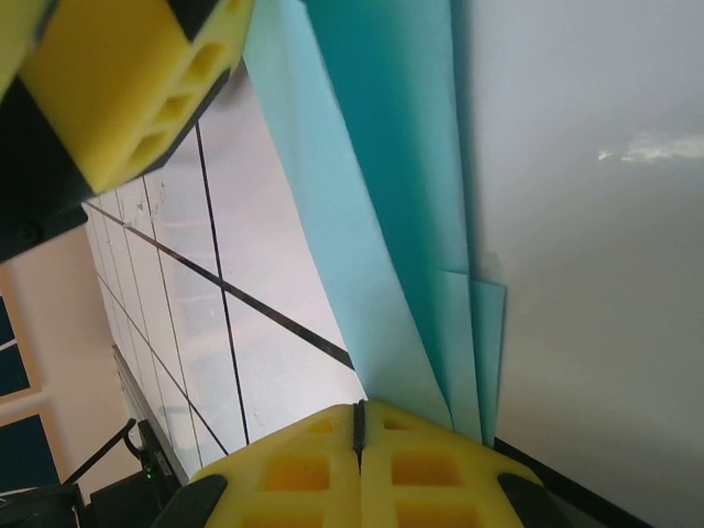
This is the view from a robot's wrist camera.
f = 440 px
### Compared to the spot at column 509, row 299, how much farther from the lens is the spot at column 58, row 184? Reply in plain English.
The spot at column 58, row 184 is farther by 2.8 centimeters.

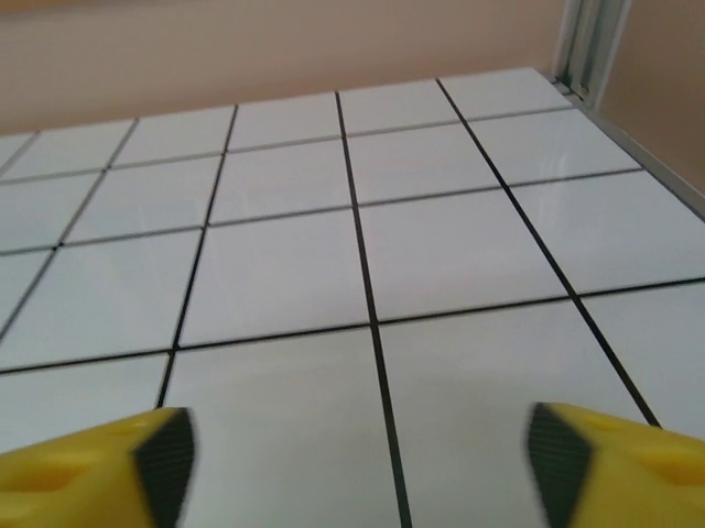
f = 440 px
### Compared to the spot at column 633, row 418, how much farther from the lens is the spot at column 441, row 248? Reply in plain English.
The spot at column 441, row 248 is farther by 8.3 centimeters.

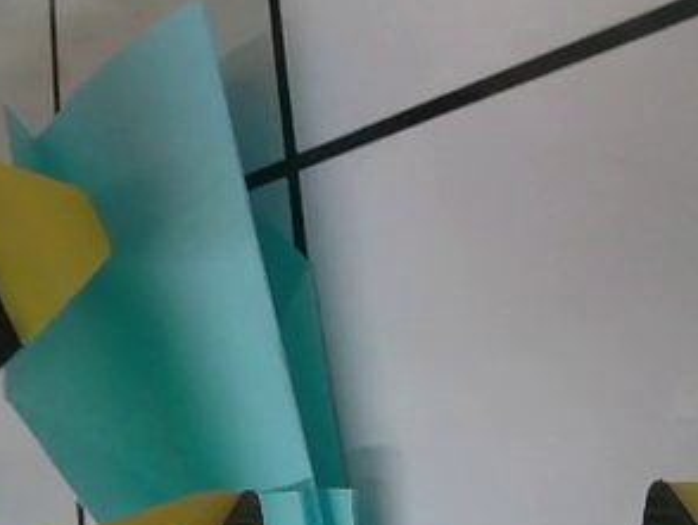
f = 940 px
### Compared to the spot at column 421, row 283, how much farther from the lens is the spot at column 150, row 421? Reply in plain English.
The spot at column 150, row 421 is farther by 3.7 centimeters.

